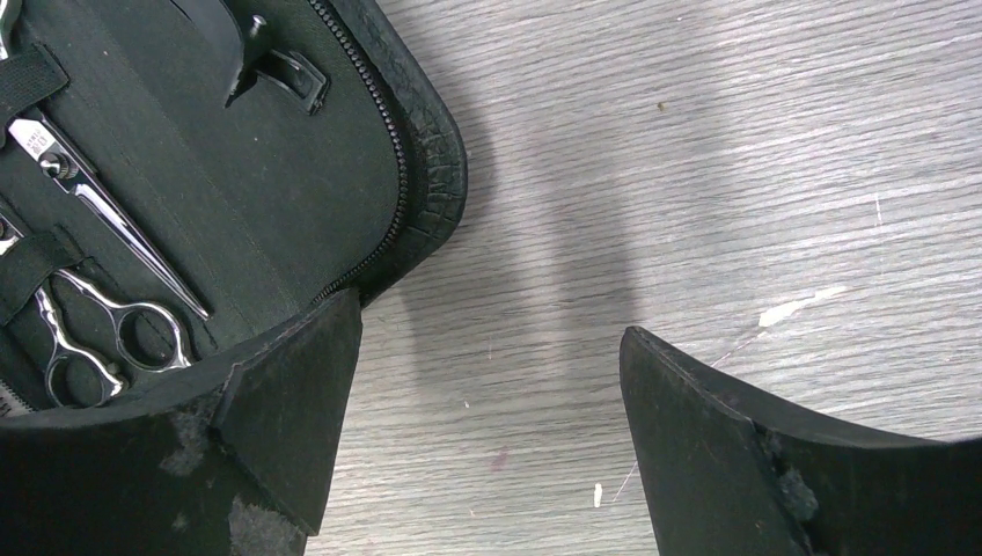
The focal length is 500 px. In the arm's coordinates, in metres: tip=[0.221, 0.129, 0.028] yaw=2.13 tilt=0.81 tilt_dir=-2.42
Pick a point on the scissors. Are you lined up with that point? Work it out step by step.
Scissors: at (70, 352)
Spot straight below the gripper: (493, 325)
Offset right in the image ≈ -0.150 m
Offset up in the image ≈ -0.012 m
Image right, in the arm's axes = (cos(yaw), sin(yaw)) = (cos(2.13), sin(2.13)) = (-0.531, 0.848)
Image up, in the arm's axes = (-sin(yaw), cos(yaw)) = (-0.848, -0.531)
Move = offset right × image right + offset up × image up = -0.150 × (-0.531, 0.848) + (-0.012) × (-0.848, -0.531) = (0.090, -0.121) m
New position = tip + move = (0.221, 0.129) + (0.090, -0.121) = (0.311, 0.008) m
Length of the move = √(0.090² + (-0.121)²) = 0.151 m
Lined up (within 0.02 m)? 0.151 ≥ 0.02, so no
